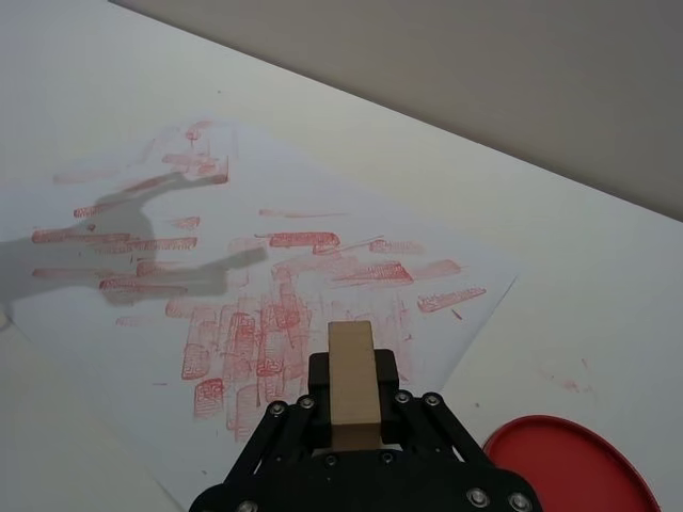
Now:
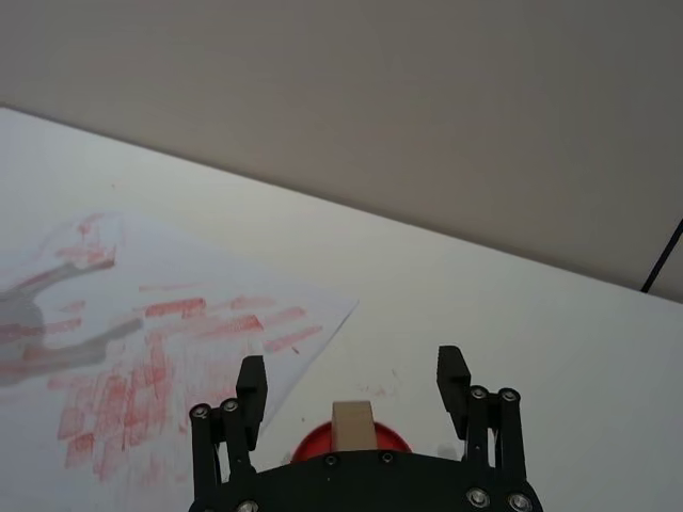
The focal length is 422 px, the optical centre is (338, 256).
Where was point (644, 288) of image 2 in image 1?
out of view
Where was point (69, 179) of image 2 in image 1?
[172, 79]
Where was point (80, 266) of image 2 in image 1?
[190, 177]
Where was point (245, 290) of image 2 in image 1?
[385, 231]
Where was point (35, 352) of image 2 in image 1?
[149, 270]
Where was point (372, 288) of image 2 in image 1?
[541, 250]
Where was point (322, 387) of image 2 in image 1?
[495, 366]
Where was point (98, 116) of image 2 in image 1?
[202, 13]
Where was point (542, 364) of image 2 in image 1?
out of view
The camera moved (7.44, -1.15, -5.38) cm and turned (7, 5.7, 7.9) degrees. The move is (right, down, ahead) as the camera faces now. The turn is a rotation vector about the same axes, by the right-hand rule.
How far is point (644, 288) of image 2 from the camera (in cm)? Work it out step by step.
In image 1: out of view, so can't triangulate
Estimated depth ~ 31.8 cm
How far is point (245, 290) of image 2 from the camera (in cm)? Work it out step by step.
In image 1: (385, 231)
Lens distortion: small
Corrected for the turn = (385, 231) rotated by (-7, -5.7, -7.9) degrees = (343, 279)
Parallax in x = 343 - 245 = 98 px
Pixels from centre = 343 - 338 = 5 px
Depth = (focal length * move right - pixels from centre * move ahead) / parallax = (422 * 7.44 - 5 * (-5.38)) / 98 = (3139.68 - (-26.9)) / 98 = 3166.58 / 98 = 32.3 cm
